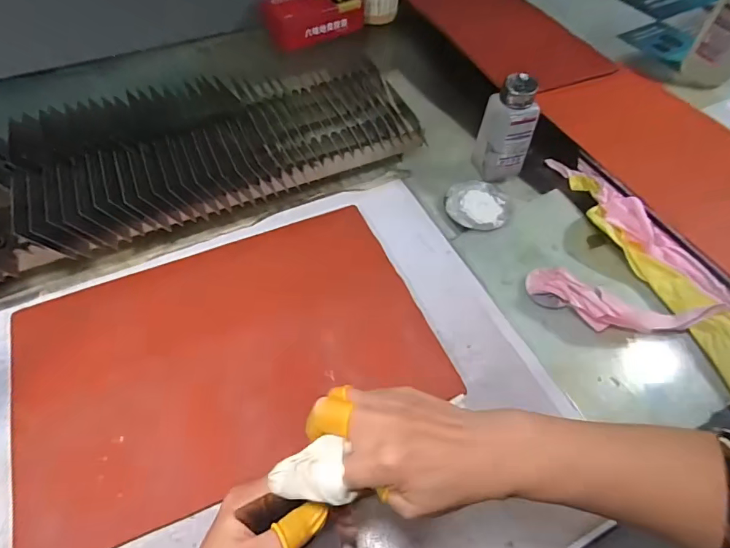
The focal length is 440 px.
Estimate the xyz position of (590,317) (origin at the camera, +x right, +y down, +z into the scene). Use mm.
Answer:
(236, 46, 458)

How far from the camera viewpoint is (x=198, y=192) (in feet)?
1.653

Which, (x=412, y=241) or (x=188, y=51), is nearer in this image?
(x=412, y=241)

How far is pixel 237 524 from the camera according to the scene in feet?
0.864

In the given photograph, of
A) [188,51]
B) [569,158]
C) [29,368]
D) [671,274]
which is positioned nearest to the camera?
[29,368]

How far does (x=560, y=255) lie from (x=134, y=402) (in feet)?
1.578

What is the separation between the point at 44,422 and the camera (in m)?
0.394

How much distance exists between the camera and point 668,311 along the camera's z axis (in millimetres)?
483

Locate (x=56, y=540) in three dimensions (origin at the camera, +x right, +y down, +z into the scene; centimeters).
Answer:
(-23.9, 20.6, 34.0)

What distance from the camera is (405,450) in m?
0.248

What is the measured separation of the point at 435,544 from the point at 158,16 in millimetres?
1538

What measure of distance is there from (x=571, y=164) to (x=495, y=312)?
0.934ft

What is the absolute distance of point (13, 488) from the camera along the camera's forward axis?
0.364 meters

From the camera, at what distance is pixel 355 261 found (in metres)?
0.503

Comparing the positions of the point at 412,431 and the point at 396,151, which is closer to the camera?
the point at 412,431

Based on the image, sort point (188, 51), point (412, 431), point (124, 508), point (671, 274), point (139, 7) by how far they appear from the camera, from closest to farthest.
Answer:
point (412, 431), point (124, 508), point (671, 274), point (188, 51), point (139, 7)

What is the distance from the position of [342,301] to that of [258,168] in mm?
197

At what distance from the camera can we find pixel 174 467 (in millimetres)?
365

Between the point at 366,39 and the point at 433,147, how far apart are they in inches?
14.63

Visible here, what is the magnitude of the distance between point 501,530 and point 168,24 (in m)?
1.559

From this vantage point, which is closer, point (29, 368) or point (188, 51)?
point (29, 368)

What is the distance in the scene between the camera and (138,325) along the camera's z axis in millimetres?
455

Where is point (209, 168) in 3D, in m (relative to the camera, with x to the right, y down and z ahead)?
(-0.182, -0.123, 0.512)
